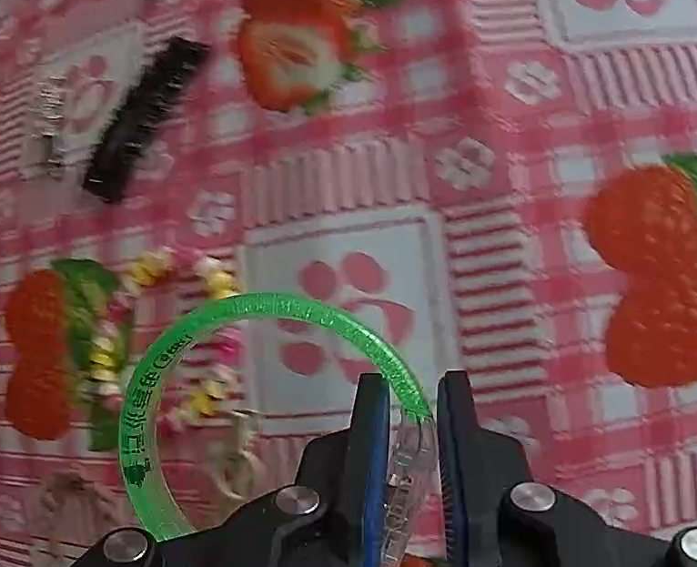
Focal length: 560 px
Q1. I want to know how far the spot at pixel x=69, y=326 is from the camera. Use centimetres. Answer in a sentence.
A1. From the lens, the spot at pixel x=69, y=326 is about 22.1 centimetres away.

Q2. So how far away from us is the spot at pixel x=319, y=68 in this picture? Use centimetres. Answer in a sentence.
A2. The range from the camera to the spot at pixel x=319, y=68 is 21.0 centimetres.

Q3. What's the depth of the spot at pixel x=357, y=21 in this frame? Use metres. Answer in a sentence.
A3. The range from the camera to the spot at pixel x=357, y=21 is 0.209 metres.

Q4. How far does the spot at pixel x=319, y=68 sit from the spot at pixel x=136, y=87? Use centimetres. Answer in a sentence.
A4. The 3D distance between the spot at pixel x=136, y=87 and the spot at pixel x=319, y=68 comes to 8.5 centimetres.

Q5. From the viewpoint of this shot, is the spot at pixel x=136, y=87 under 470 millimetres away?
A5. Yes

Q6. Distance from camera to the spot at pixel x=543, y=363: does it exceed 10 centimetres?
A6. Yes

